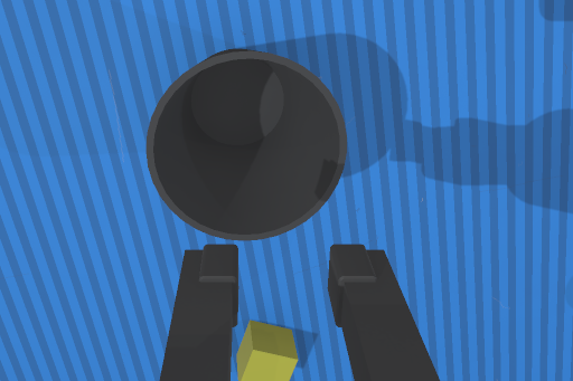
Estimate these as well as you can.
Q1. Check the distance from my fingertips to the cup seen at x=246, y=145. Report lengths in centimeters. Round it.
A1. 16 cm

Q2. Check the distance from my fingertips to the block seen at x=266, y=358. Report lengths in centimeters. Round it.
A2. 20 cm

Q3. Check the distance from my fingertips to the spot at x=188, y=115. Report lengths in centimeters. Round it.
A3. 15 cm

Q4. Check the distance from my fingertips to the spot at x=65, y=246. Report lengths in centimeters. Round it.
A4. 21 cm

